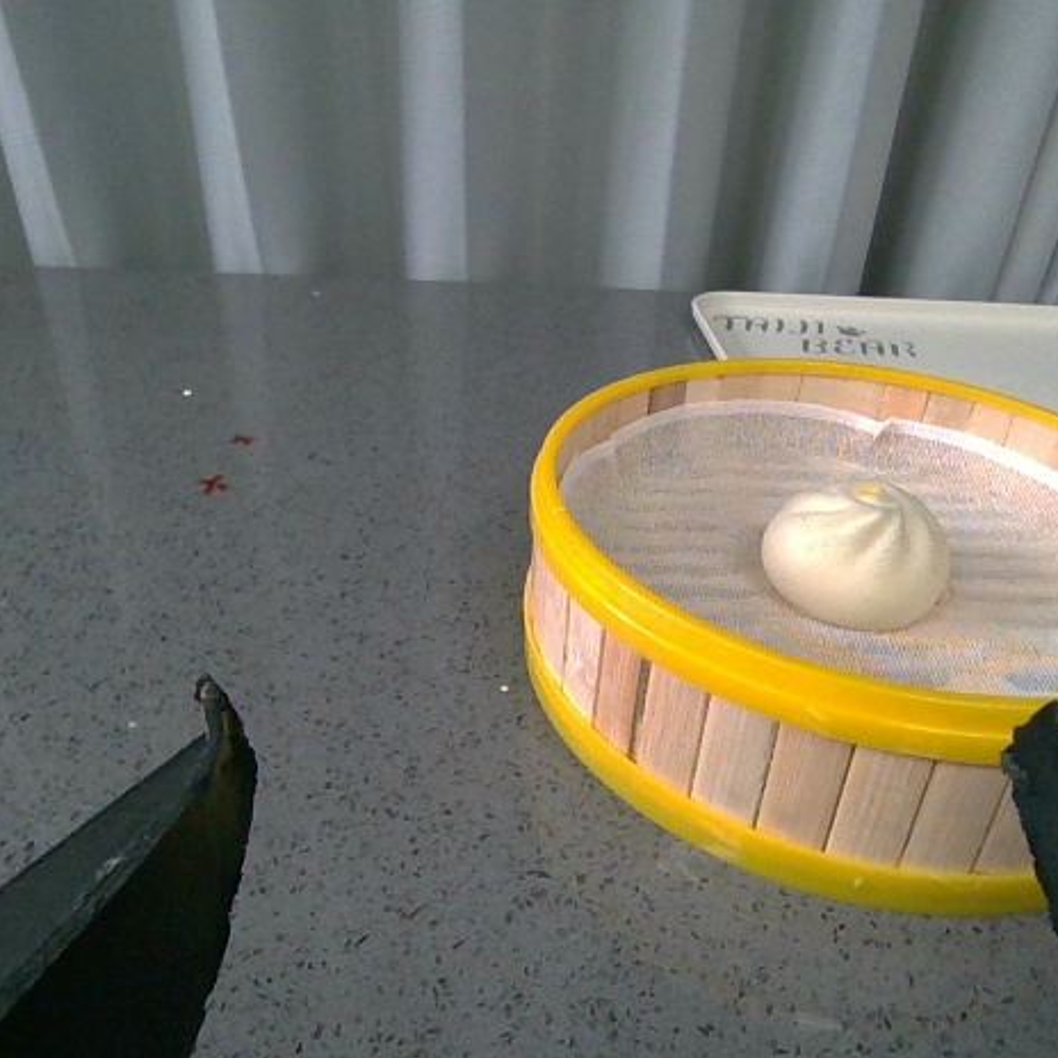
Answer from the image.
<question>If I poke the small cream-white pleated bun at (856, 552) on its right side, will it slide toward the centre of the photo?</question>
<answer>Yes</answer>
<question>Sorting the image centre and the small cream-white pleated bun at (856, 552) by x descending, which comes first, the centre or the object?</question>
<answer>The object</answer>
